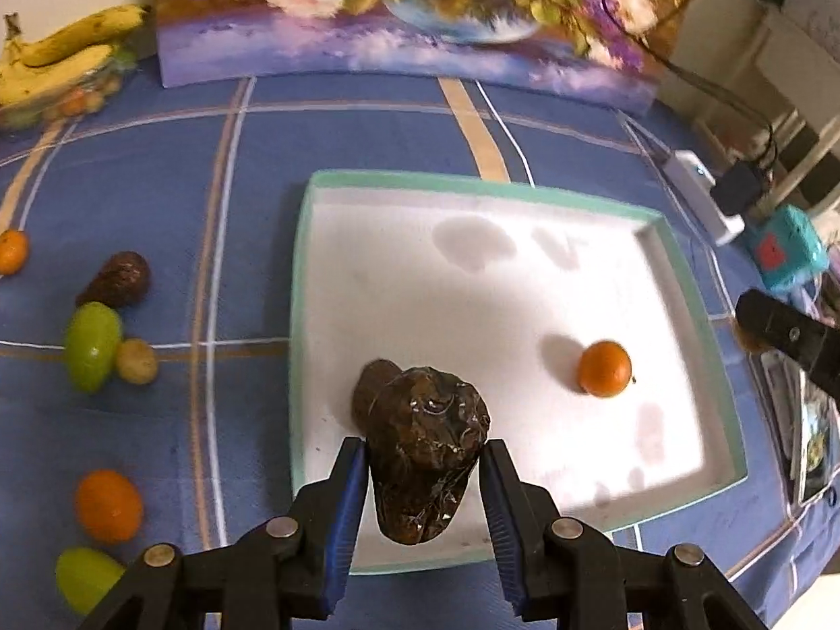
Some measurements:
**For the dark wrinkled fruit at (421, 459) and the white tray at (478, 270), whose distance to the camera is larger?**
The white tray

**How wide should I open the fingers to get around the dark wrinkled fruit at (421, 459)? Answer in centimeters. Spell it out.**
Three centimetres

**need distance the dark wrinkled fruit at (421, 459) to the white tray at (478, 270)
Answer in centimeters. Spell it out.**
Nineteen centimetres

